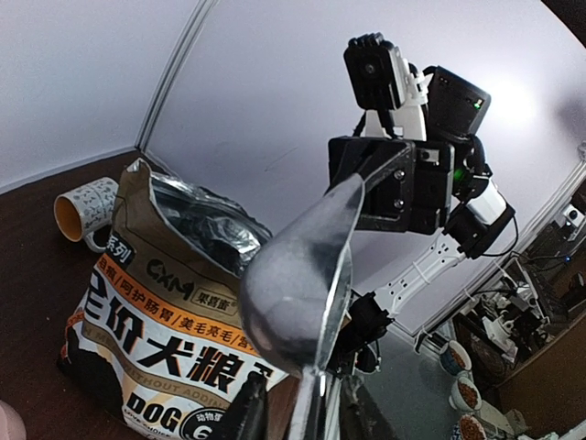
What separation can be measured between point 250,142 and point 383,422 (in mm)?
767

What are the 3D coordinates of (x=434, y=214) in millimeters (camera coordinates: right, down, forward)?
(97, -11, 211)

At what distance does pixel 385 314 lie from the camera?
0.57m

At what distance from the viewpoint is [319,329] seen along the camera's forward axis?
0.09m

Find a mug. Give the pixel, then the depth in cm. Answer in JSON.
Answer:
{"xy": [83, 214], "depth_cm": 42.6}

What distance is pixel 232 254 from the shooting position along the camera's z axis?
284 mm

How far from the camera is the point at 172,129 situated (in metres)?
0.80

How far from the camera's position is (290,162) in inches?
29.97

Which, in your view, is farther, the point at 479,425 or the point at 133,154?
the point at 133,154

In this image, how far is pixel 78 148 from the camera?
0.59 m

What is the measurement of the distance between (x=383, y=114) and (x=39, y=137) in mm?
660

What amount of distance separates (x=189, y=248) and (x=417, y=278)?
478 mm

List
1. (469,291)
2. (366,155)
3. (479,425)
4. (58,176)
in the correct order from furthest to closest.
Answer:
(469,291), (479,425), (58,176), (366,155)

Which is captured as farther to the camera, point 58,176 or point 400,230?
point 58,176

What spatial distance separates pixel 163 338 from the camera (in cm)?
21.2

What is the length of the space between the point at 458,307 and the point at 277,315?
2.732ft

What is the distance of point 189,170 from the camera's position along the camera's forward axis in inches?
32.82

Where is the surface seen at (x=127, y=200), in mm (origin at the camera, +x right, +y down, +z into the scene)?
(-139, -23, 220)
